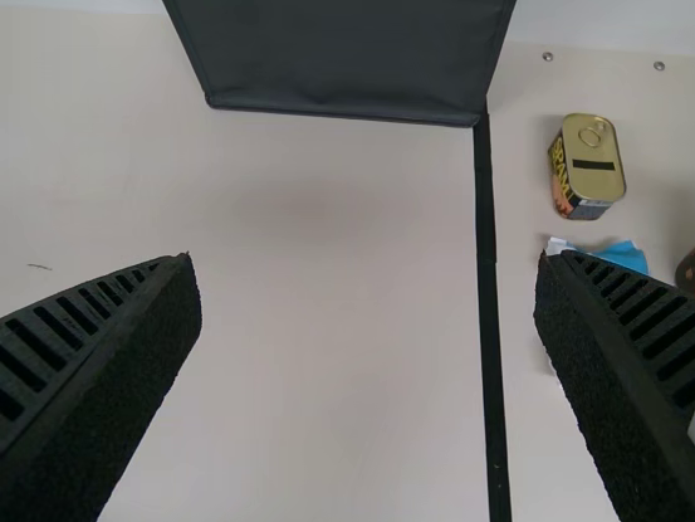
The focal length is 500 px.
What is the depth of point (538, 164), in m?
0.526
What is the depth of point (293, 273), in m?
0.455
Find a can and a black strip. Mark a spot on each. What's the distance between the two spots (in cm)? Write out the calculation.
Can: at (585, 152), depth: about 48.2 cm
Black strip: at (484, 190), depth: about 50.6 cm
Difference across the image: about 10.1 cm
Depth difference = 50.6 - 48.2 = 2.4 cm
Straight-line distance = sqrt(difference across the image^2 + depth difference^2) = sqrt(10.1^2 + 2.4^2) = 10.4 cm
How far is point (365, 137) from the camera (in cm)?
52.3
